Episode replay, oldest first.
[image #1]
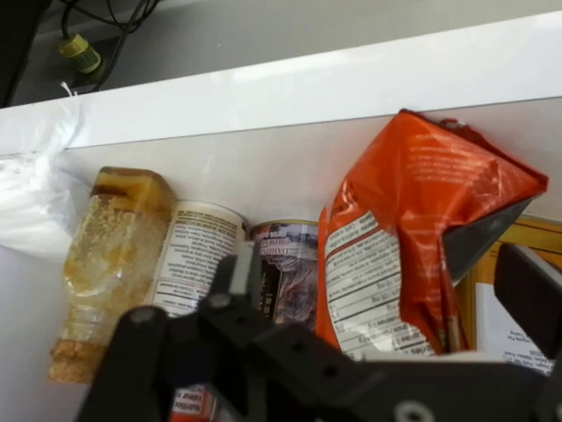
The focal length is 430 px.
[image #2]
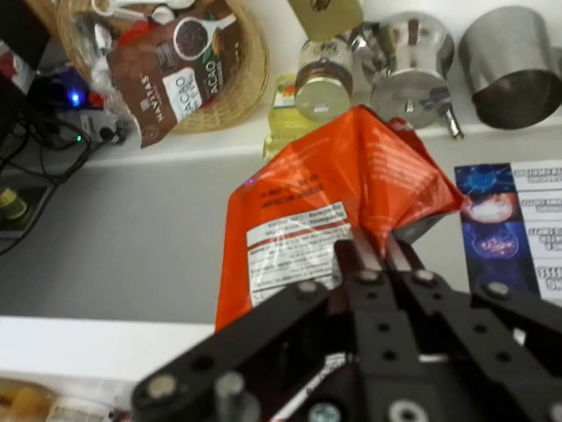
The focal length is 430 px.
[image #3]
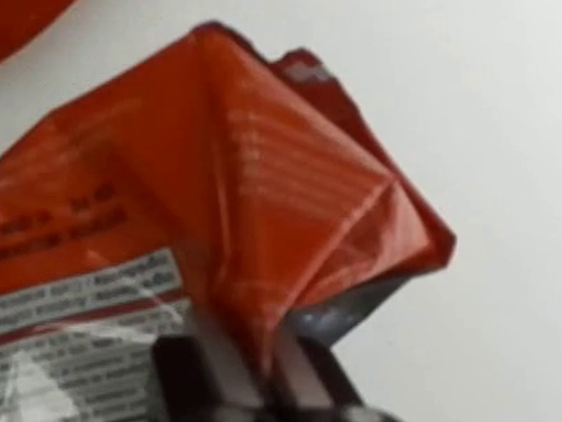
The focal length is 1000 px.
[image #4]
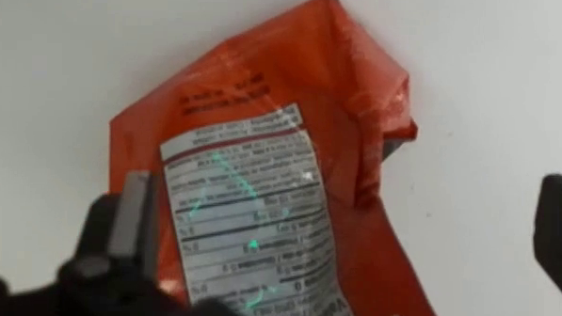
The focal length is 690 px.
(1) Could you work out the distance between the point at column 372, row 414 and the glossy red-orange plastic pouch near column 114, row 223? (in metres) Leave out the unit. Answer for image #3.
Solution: 0.061
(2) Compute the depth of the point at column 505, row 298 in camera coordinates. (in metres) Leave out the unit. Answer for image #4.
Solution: 0.324
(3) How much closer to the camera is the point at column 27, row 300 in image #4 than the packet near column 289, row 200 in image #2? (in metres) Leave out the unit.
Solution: 0.068
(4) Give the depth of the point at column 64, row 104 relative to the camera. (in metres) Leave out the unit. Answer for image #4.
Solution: 0.280
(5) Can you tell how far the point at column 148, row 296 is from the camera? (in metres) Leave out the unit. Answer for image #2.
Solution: 0.579
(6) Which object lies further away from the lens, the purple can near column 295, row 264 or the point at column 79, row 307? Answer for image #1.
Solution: purple can near column 295, row 264
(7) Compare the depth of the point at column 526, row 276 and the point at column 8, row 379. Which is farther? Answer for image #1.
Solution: point at column 8, row 379
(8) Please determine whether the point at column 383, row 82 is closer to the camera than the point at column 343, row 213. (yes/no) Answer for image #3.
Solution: No.
